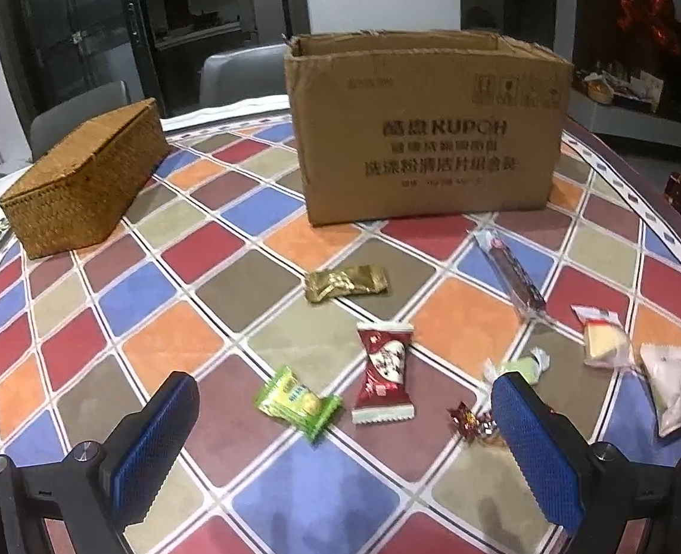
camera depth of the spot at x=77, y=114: 28.3 inches.
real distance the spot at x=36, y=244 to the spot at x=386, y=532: 18.7 inches.
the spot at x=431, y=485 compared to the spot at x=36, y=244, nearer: The spot at x=431, y=485.
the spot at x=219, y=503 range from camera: 6.4 inches.
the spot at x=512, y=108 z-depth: 9.6 inches.
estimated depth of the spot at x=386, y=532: 5.8 inches.
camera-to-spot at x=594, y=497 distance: 2.0 inches.
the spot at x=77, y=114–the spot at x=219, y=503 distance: 39.7 inches.
